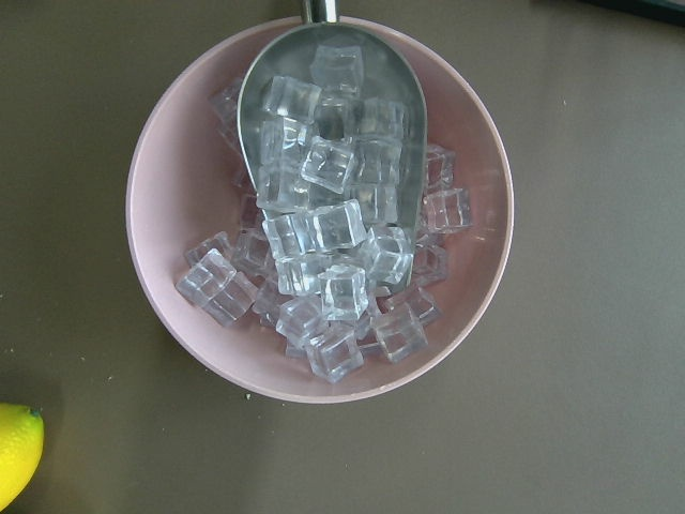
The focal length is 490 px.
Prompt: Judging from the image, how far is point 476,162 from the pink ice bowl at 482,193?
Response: 1.8 cm

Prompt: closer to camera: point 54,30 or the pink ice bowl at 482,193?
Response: The pink ice bowl at 482,193

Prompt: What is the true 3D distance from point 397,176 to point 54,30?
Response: 27.9 cm

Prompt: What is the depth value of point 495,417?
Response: 34.8 cm

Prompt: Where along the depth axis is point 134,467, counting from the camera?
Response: 35.0 cm

